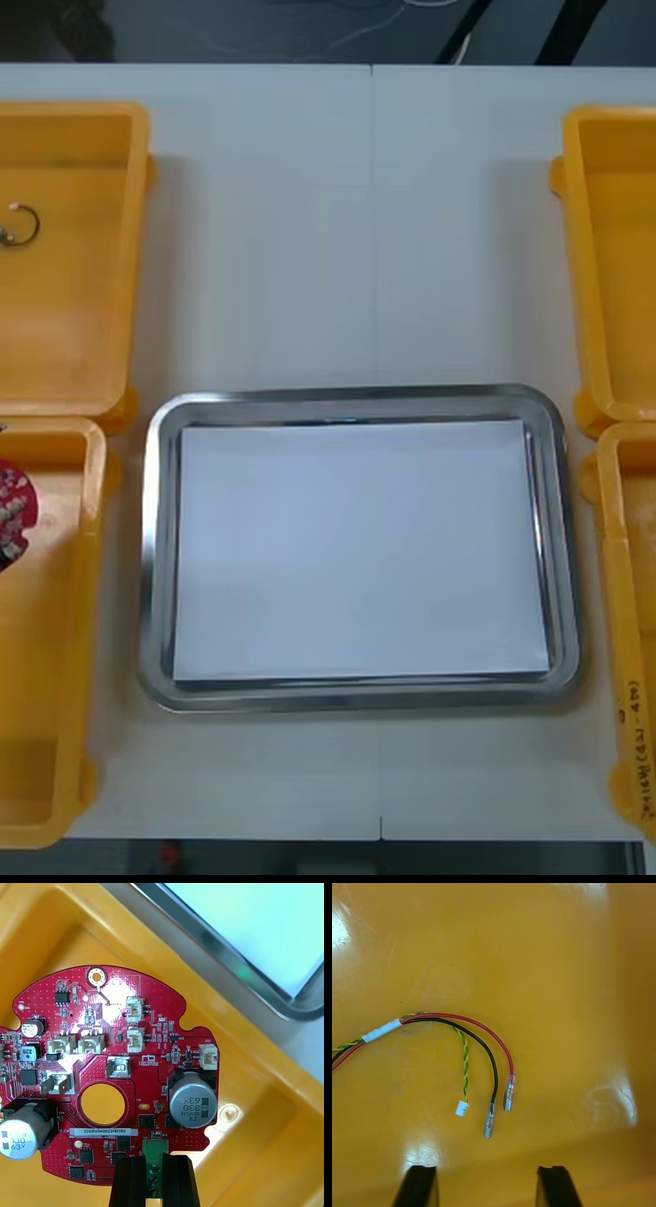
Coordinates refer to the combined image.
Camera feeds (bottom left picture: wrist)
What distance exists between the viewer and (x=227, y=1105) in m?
0.254

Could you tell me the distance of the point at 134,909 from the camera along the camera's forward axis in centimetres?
20.2

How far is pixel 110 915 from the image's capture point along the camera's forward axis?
14.3 centimetres

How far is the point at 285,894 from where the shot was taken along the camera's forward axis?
21.6 centimetres

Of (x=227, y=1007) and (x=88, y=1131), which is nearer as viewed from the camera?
(x=88, y=1131)

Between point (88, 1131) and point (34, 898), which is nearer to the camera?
point (88, 1131)

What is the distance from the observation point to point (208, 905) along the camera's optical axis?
0.687 feet

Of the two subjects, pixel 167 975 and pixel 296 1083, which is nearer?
pixel 167 975

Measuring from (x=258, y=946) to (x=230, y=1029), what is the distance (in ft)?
0.327

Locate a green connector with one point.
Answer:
(155, 1146)

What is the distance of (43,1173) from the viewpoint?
0.243m

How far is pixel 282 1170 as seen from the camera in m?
0.244

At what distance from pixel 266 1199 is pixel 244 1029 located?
0.553ft

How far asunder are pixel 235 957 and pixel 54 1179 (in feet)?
0.833

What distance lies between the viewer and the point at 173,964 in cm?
15.4

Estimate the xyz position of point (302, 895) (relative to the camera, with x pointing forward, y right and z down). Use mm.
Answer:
(218, 117, -124)

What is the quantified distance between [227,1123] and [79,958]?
20.0 centimetres

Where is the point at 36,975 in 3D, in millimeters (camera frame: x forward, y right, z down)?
(197, -95, -52)
